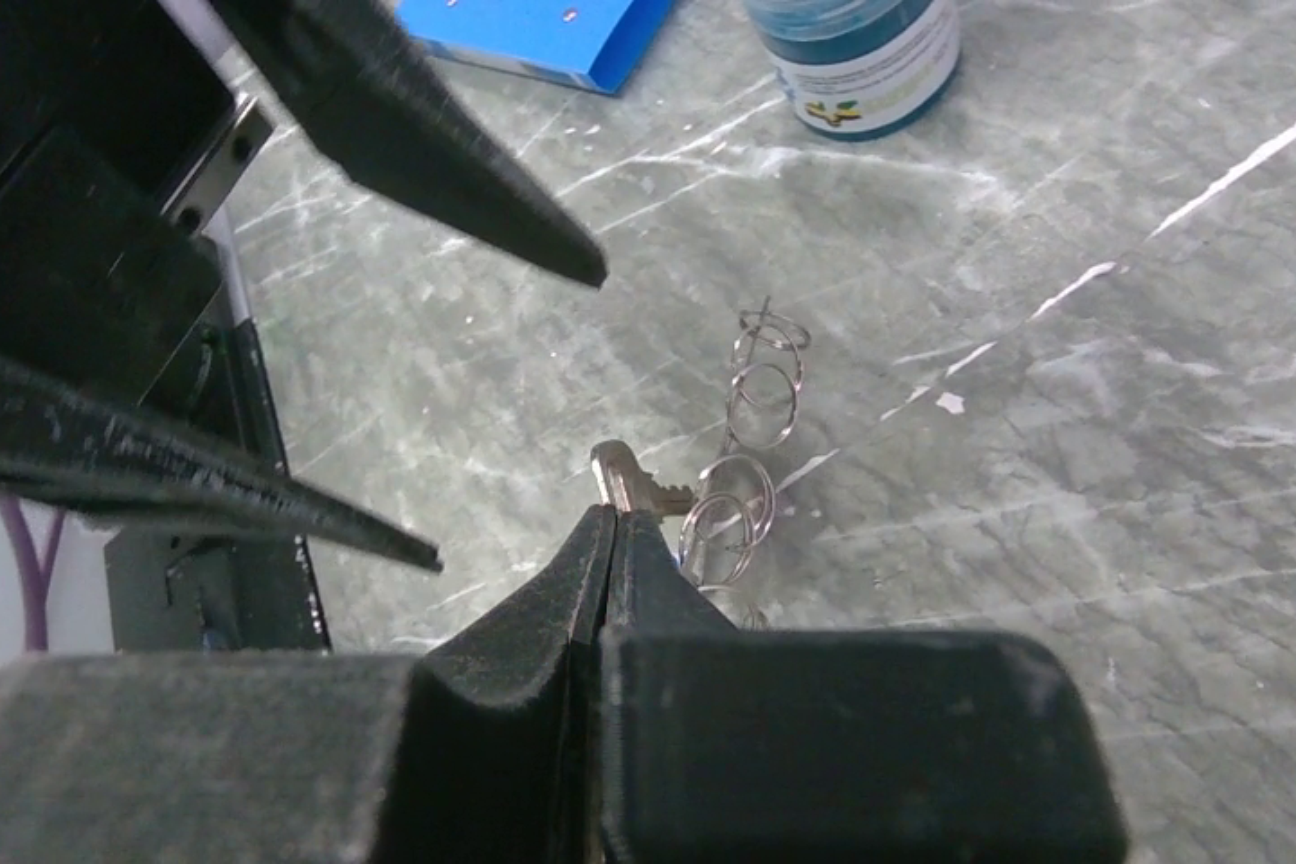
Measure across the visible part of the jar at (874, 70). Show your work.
True size ≈ 6.2 cm
Edges: (776, 70), (954, 70)
Size in pixels = 954 - 776 = 178 px
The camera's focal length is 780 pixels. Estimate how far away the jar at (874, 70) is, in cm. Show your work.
Depth = focal length × true size / size in pixels = 780 × 6.2 / 178 = 27.2 cm
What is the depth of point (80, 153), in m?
0.133
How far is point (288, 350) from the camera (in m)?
0.403
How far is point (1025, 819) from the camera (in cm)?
2.9
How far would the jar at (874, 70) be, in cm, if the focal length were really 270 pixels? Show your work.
Depth = focal length × true size / size in pixels = 270 × 6.2 / 178 = 9.4 cm
